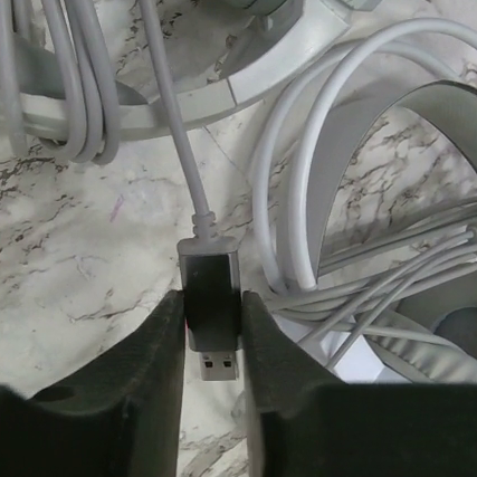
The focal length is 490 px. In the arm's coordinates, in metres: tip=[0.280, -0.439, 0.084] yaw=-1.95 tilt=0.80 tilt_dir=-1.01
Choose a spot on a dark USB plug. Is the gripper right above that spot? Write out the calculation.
Dark USB plug: pixel (208, 254)
Going straight down, the gripper lands at: (137, 250)
Offset right in the image ≈ -0.006 m, after correcting for the viewing angle (in raw pixels, the point is right of the landing spot)
Offset up in the image ≈ 0.018 m
Image right, in the arm's axes = (cos(yaw), sin(yaw)) = (cos(-1.95), sin(-1.95)) = (-0.370, -0.929)
Image up, in the arm's axes = (-sin(yaw), cos(yaw)) = (0.929, -0.370)
Move = offset right × image right + offset up × image up = -0.006 × (-0.370, -0.929) + 0.018 × (0.929, -0.370) = (0.019, -0.001) m
Goal = tip + move = (0.280, -0.439) + (0.019, -0.001) = (0.299, -0.440) m
Distance to move = √(0.019² + (-0.001)²) = 0.019 m
Lined up (within 0.02 m)? 0.019 < 0.02, so yes
